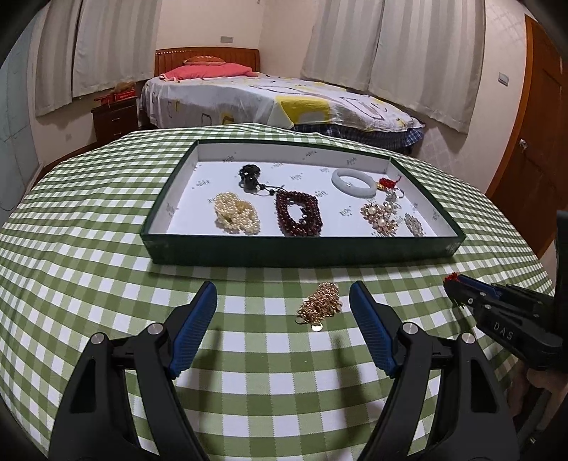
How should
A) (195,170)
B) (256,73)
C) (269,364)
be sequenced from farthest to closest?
1. (256,73)
2. (195,170)
3. (269,364)

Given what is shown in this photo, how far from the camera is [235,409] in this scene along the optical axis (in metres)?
0.091

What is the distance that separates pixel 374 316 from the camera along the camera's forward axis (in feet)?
0.271

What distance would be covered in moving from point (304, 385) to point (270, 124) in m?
0.587

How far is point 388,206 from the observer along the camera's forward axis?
0.234 meters

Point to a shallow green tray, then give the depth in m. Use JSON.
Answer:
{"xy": [302, 250], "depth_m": 0.165}

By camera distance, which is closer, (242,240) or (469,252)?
(242,240)

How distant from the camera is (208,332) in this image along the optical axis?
0.420 feet

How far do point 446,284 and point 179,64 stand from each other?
2665 mm

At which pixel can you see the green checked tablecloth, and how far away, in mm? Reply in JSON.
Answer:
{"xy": [107, 284], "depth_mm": 135}

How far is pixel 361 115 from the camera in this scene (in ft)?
2.586

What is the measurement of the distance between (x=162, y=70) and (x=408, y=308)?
2597 millimetres

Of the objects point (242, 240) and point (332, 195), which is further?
point (332, 195)

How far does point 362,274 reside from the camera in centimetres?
18.2

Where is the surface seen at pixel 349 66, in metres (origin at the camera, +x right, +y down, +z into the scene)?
(0.565, -1.408, 1.449)

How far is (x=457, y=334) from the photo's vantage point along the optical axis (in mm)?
134

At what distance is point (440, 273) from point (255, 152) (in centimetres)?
29.6

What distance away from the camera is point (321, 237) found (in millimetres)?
157

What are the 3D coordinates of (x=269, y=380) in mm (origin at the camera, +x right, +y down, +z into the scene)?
(-9, 92, 109)

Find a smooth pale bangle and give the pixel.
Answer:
(354, 182)
